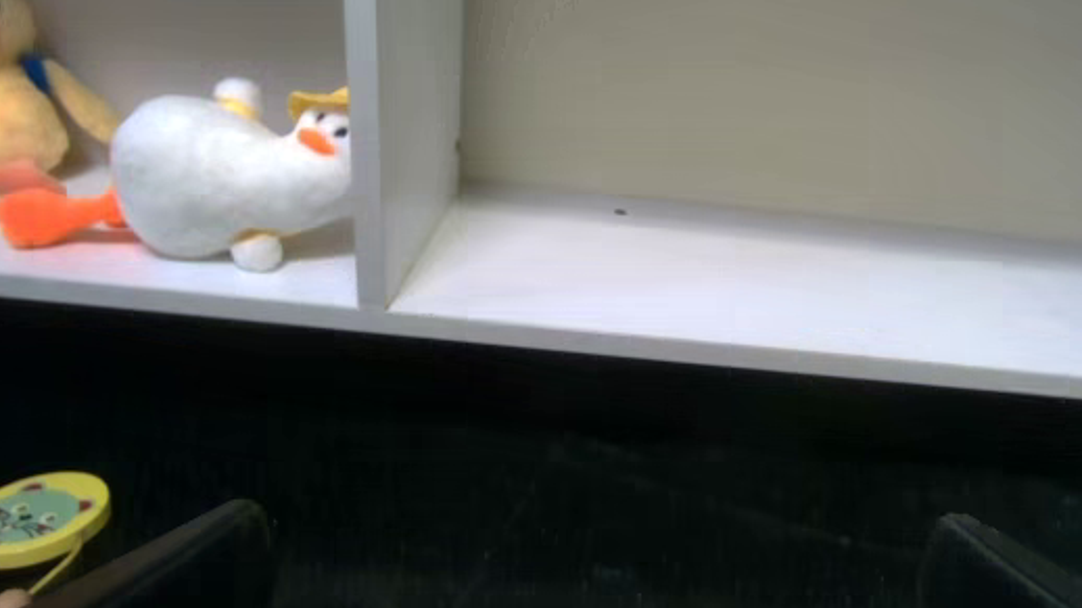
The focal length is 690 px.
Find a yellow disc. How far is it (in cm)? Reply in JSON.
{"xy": [46, 510], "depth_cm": 27.8}
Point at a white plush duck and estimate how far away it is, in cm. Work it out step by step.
Position in the image: (228, 186)
Edges: (167, 253), (183, 98)
Span in the image = √((183 − 167)² + (253 − 98)²) = 156 px
Real span ≈ 7.1 cm
Depth = focal length × real span / span in the image = 690 × 7.1 / 156 = 31.4 cm
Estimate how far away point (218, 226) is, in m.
0.307
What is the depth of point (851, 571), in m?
0.319
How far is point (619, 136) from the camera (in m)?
0.451
